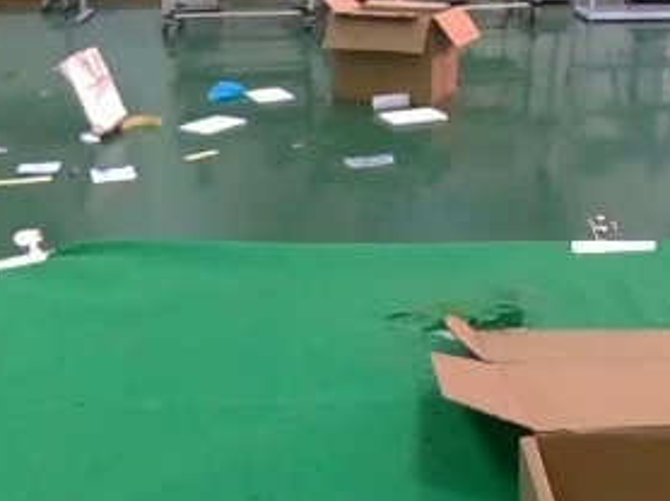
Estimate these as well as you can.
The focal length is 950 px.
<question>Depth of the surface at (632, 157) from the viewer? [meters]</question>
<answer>Close to 3.353 meters.</answer>
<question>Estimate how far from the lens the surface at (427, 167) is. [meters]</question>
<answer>I'd say 3.337 meters.</answer>
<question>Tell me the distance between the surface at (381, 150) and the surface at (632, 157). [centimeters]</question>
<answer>It comes to 89.1 centimeters.</answer>
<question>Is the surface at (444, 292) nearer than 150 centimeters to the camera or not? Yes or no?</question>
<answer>yes</answer>
